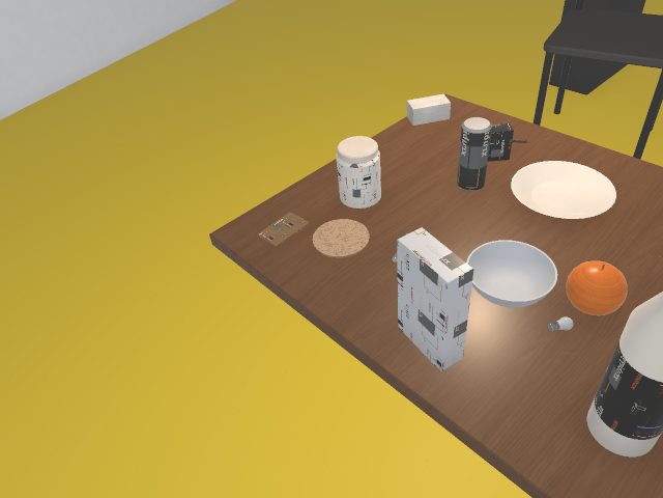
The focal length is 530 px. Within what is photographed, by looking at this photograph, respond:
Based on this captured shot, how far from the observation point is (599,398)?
61.7cm

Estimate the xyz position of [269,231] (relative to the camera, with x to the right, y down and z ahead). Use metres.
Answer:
(-0.115, -0.032, 0.991)

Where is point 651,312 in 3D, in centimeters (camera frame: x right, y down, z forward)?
(30.8, 6.1, 51.3)

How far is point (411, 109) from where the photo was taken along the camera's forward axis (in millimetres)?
1215

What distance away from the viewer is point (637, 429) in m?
0.584

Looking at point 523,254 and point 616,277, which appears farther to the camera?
point 523,254

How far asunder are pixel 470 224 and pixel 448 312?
1.127 ft

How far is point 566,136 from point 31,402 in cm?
157.1

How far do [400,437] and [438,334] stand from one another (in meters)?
0.747

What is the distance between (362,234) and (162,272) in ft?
3.740

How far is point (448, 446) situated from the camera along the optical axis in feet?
4.305

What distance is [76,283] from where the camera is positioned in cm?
188.0

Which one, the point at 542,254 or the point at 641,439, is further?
the point at 542,254

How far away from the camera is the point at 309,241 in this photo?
96.3 cm

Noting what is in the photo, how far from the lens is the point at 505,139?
1062mm

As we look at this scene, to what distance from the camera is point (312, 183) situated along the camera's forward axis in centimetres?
109.8

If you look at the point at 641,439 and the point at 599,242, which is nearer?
the point at 641,439
